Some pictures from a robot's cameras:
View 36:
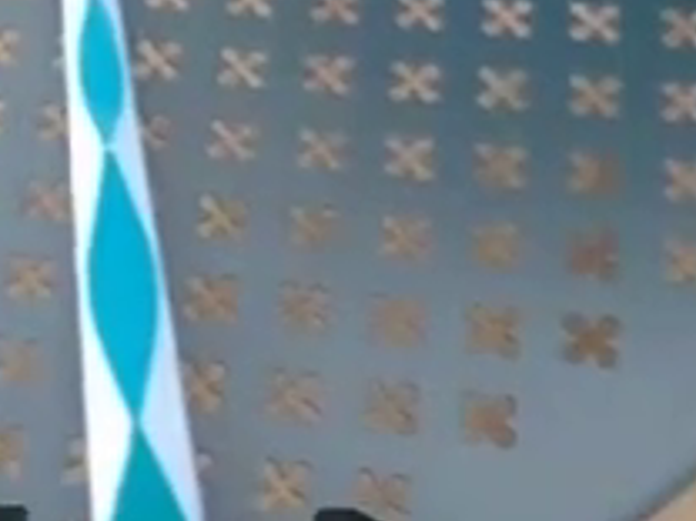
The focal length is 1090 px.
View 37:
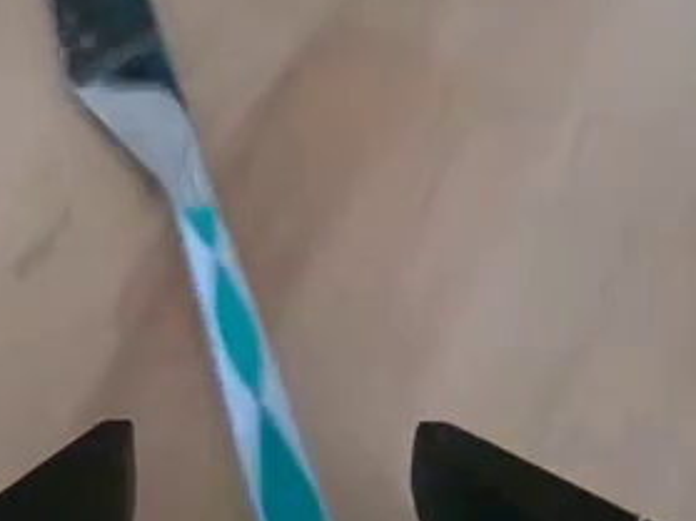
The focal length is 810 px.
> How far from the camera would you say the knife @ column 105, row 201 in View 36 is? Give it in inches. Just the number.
5.0
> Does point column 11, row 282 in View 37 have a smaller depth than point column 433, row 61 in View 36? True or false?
true
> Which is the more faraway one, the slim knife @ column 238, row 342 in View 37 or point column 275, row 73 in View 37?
point column 275, row 73 in View 37
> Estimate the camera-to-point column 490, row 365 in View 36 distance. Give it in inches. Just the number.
5.1
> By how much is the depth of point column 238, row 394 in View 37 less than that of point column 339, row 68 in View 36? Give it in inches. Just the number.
0.8
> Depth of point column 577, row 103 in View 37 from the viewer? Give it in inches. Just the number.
6.1
